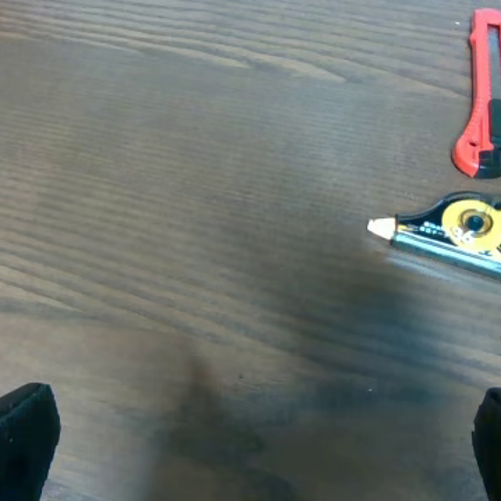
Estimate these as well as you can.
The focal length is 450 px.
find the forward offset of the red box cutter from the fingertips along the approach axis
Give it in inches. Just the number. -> 7.0
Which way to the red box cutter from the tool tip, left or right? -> right
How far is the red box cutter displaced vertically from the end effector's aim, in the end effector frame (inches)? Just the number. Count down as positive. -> -0.6
